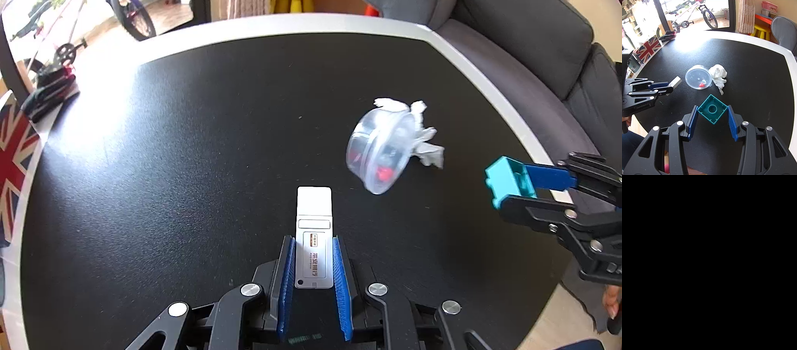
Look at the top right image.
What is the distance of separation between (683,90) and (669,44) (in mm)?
365

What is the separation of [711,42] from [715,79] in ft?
0.72

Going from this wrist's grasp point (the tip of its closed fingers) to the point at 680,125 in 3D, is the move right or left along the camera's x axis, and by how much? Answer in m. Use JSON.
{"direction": "left", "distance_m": 0.035}

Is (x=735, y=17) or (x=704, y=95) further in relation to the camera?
(x=735, y=17)

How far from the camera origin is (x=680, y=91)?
21.3cm

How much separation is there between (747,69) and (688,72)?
6.24 inches

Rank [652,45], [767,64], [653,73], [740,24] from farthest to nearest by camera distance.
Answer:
[740,24]
[652,45]
[653,73]
[767,64]

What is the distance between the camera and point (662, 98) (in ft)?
0.68

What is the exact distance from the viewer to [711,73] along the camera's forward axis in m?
0.17

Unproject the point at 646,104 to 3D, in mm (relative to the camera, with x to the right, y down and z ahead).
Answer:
(-112, 29, 113)

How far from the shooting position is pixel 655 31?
75.71 inches

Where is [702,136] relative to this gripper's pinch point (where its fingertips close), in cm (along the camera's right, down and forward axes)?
(-2.0, 6.4, 1.8)

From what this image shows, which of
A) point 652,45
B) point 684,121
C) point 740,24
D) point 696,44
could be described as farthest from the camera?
point 740,24

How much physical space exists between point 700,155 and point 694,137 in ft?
0.14

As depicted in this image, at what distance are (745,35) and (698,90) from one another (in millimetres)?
360

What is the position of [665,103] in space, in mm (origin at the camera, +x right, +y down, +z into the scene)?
(-120, 43, 200)

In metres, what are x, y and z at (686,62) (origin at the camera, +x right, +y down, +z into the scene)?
(-0.081, -0.087, 0.272)

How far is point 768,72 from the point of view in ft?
0.65

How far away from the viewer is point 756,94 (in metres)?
0.17

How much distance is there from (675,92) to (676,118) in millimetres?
74

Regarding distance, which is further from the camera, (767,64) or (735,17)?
(735,17)

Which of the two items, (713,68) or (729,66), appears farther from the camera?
(729,66)

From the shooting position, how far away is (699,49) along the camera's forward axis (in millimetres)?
303

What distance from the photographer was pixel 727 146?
129 millimetres

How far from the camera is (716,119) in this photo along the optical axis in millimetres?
104

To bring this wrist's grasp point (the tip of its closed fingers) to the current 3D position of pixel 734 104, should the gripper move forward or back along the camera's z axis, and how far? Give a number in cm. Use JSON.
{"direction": "forward", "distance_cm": 4.4}

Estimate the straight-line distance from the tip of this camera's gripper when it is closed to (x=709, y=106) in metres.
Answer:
0.02
